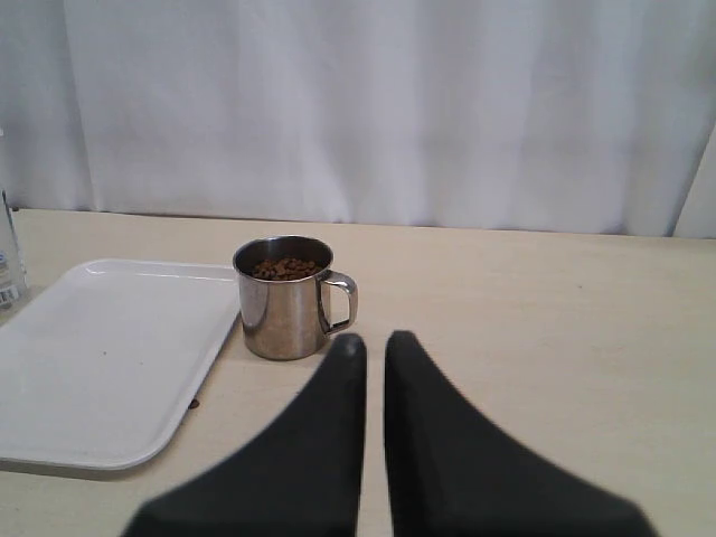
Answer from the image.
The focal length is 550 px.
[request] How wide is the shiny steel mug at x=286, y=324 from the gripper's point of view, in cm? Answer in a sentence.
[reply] The width across the shiny steel mug at x=286, y=324 works out to 9.8 cm.
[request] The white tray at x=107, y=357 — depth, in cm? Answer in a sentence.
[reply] The white tray at x=107, y=357 appears at a camera distance of 47.0 cm.
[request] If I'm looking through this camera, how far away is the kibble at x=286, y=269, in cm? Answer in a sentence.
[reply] The distance from the camera to the kibble at x=286, y=269 is 49.7 cm.
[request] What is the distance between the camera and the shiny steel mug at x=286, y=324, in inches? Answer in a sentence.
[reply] The distance from the camera to the shiny steel mug at x=286, y=324 is 17.7 in.
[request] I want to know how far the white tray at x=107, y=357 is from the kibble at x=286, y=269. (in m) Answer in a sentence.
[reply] The direct distance between the white tray at x=107, y=357 and the kibble at x=286, y=269 works out to 0.167 m.
